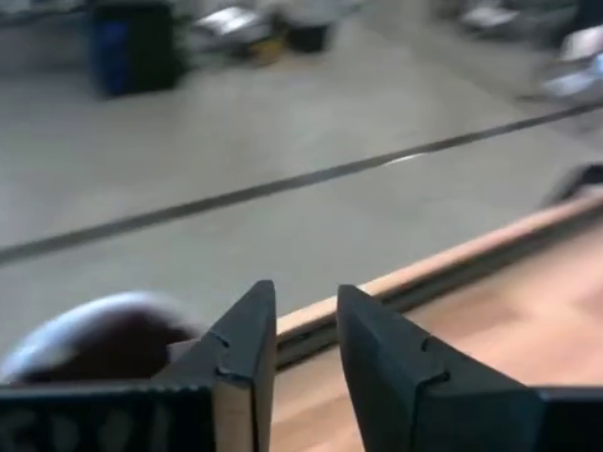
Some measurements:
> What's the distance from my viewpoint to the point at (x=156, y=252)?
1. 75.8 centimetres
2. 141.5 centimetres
2
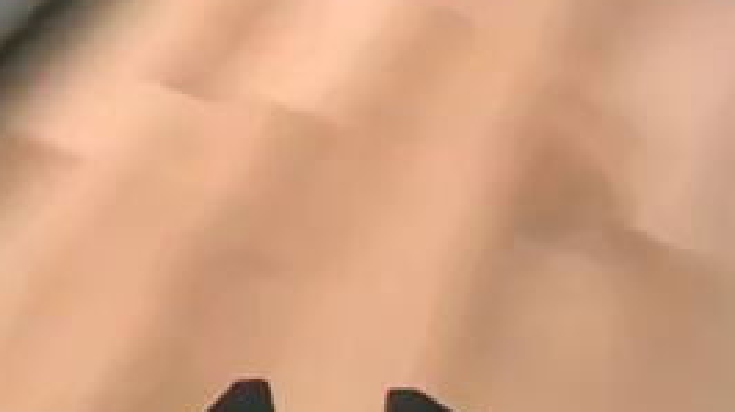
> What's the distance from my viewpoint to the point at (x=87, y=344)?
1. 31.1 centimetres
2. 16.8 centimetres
1
